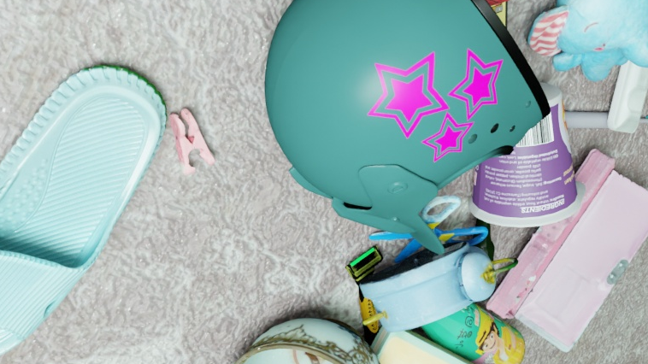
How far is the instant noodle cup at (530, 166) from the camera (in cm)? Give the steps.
Opposite edges: (541, 83), (541, 226)
Real size ≈ 14.9 cm
Apparent size = 226 - 83 = 143 px
Focal length ≈ 780 px
Distance from the camera = focal length * real size / apparent size = 780 * 14.9 / 143 = 81.3 cm
